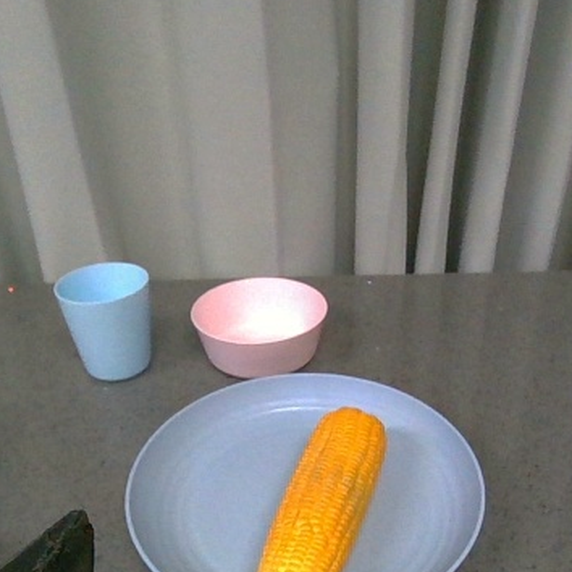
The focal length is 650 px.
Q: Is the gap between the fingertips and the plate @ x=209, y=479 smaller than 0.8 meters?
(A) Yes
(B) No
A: (A)
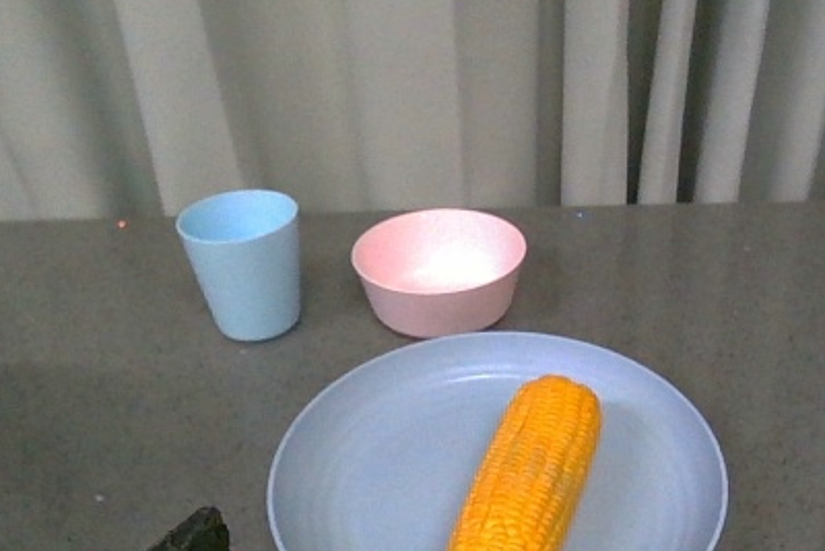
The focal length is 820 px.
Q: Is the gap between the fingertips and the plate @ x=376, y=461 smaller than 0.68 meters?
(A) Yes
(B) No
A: (A)
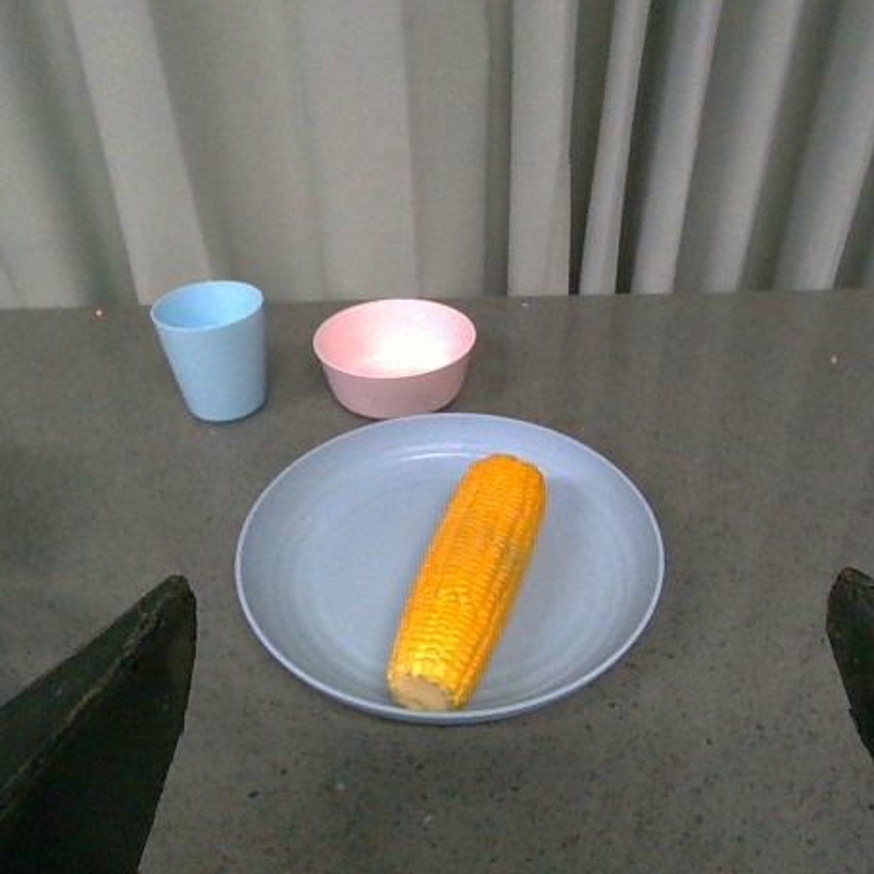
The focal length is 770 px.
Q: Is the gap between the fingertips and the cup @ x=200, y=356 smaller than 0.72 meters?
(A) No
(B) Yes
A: (B)
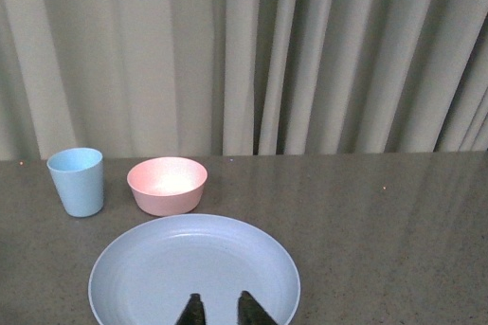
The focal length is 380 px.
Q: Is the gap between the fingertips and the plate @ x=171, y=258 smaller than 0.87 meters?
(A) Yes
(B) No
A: (A)
